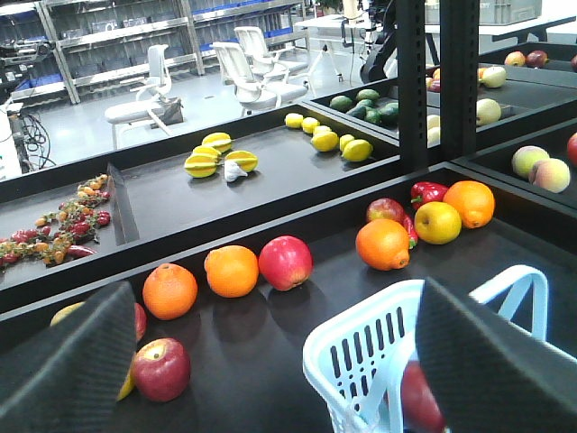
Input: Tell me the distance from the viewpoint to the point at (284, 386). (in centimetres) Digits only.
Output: 61.0
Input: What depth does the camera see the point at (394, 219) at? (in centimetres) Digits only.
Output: 85.9
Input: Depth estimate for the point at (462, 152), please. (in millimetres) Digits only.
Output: 1037
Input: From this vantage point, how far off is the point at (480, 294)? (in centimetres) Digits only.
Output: 35.6
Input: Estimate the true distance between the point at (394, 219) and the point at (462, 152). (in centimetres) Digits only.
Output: 30.7
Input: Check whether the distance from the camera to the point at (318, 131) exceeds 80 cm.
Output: Yes
